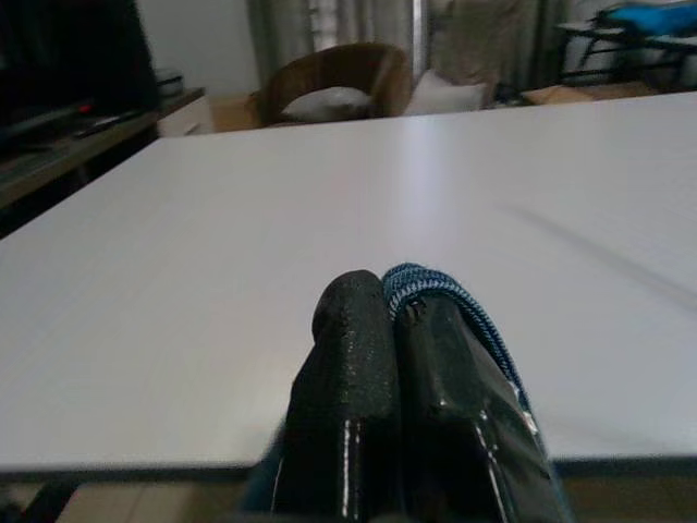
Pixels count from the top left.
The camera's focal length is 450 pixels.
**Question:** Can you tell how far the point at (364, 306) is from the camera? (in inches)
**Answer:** ~2.9 in

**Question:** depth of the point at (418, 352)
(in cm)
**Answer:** ~6.5 cm

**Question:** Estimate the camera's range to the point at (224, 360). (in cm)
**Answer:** ~27.2 cm

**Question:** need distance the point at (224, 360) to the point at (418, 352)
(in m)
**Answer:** ~0.230 m

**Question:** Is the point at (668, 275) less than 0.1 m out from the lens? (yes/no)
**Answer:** No

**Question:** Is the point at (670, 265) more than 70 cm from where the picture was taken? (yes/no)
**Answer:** No

